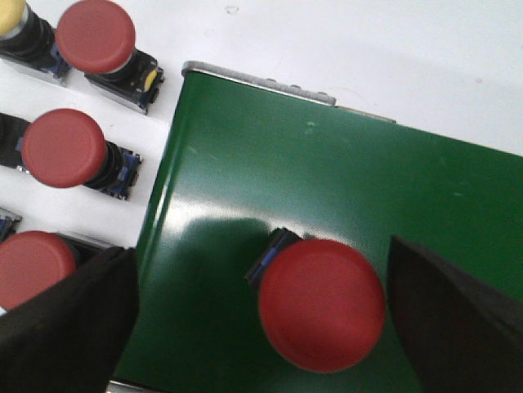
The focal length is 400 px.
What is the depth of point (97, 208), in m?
0.261
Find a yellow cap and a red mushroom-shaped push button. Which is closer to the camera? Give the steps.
Yellow cap: pixel (10, 22), depth ≈ 20.1 cm
Red mushroom-shaped push button: pixel (322, 302), depth ≈ 11.2 cm
Compare the depths: 11.2 < 20.1
Answer: red mushroom-shaped push button
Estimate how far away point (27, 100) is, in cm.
26.6
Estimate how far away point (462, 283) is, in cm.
8.4
